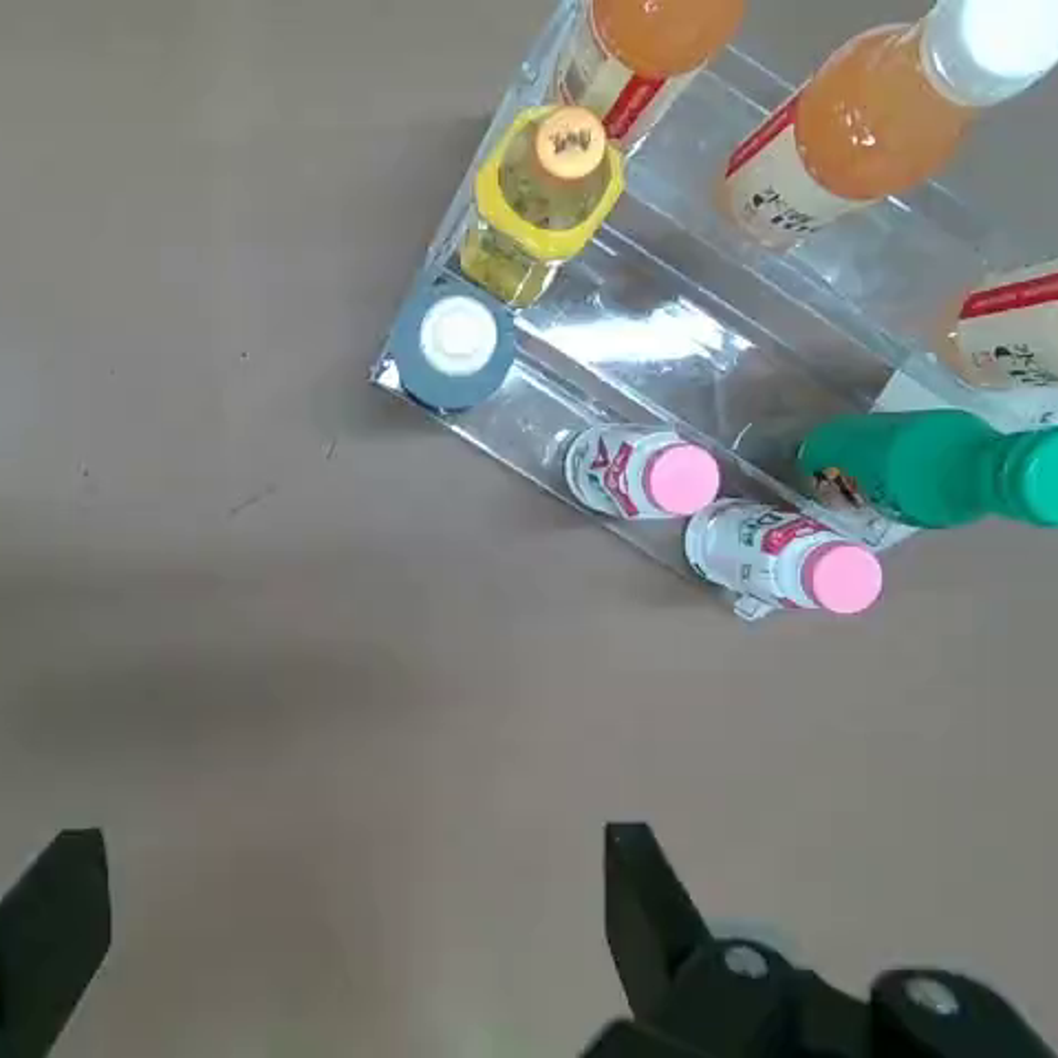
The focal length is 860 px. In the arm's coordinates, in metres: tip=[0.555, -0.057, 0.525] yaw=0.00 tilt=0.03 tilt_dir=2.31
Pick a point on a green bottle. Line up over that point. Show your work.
Green bottle: pixel (933, 468)
Spot straight below the gripper: (414, 539)
Offset right in the picture ≈ 0.271 m
Offset up in the picture ≈ 0.058 m
Picture right, in the arm's axes = (cos(yaw), sin(yaw)) = (cos(0.00), sin(0.00)) = (1.000, 0.000)
Picture up, in the arm's axes = (-sin(yaw), cos(yaw)) = (0.000, 1.000)
Move = offset right · picture right + offset up · picture up = 0.271 · (1.000, 0.000) + 0.058 · (0.000, 1.000) = (0.271, 0.058) m
Target = tip + move = (0.555, -0.057) + (0.271, 0.058) = (0.826, 0.001) m
Distance to move = √(0.271² + 0.058²) = 0.277 m
Lined up already (within 0.02 m)? 0.277 ≥ 0.02, so no
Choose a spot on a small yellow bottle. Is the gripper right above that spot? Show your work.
Small yellow bottle: pixel (552, 177)
Spot straight below the gripper: (414, 539)
Offset right in the picture ≈ 0.063 m
Offset up in the picture ≈ 0.179 m
Picture right, in the arm's axes = (cos(yaw), sin(yaw)) = (cos(0.00), sin(0.00)) = (1.000, 0.000)
Picture up, in the arm's axes = (-sin(yaw), cos(yaw)) = (0.000, 1.000)
Move = offset right · picture right + offset up · picture up = 0.063 · (1.000, 0.000) + 0.179 · (0.000, 1.000) = (0.063, 0.179) m
Target = tip + move = (0.555, -0.057) + (0.063, 0.179) = (0.618, 0.122) m
Distance to move = √(0.063² + 0.179²) = 0.190 m
Lined up (within 0.02 m)? 0.190 ≥ 0.02, so no
